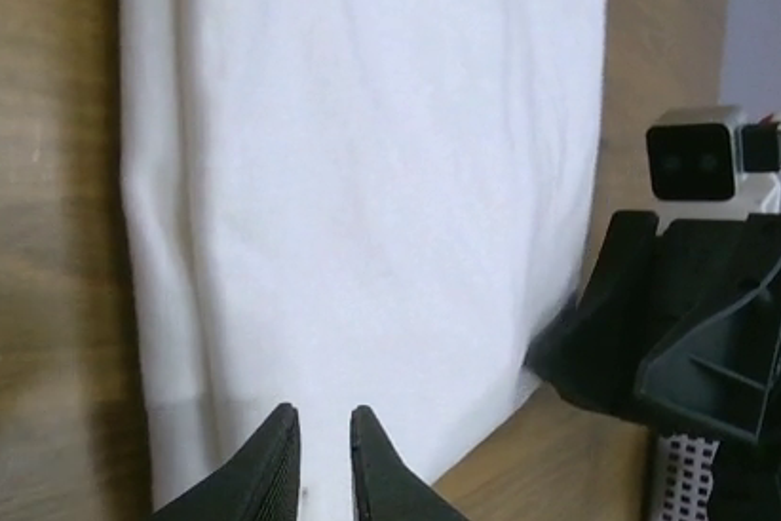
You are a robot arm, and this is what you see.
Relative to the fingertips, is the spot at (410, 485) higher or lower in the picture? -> Lower
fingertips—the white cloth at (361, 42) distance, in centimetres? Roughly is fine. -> Around 10 cm
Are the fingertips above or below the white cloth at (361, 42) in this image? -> Below
